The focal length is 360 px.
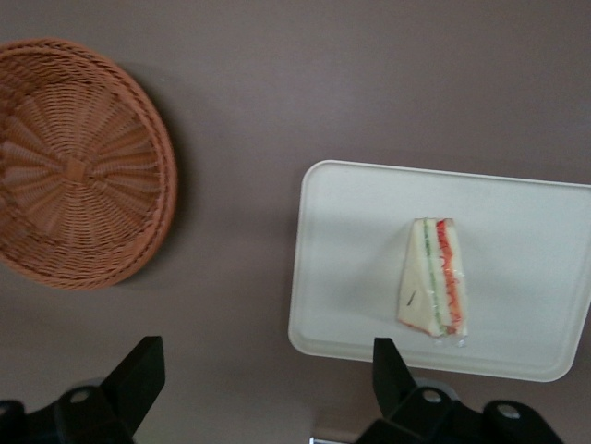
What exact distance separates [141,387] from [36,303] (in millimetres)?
516

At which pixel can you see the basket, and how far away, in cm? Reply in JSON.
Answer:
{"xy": [74, 162], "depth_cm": 45.6}

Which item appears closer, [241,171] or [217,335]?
[241,171]

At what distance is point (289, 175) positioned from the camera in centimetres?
45.4

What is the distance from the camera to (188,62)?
435mm

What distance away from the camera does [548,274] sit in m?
0.454

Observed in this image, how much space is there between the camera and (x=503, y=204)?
44.1cm

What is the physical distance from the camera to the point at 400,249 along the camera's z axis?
46.3cm

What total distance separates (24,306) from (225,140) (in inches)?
15.44

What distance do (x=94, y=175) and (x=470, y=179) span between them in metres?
0.474

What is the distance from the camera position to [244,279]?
48.9cm

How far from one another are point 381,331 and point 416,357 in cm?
6.1

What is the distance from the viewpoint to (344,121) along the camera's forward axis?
0.436m

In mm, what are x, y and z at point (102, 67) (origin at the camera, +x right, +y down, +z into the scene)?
(-214, -173, 388)

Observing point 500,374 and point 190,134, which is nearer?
point 190,134

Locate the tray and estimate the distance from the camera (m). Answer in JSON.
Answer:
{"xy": [351, 305], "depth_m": 0.484}

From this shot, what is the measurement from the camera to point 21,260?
0.458 meters

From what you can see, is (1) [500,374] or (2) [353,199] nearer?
(2) [353,199]

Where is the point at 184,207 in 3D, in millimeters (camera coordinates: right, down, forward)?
(-150, -25, 473)
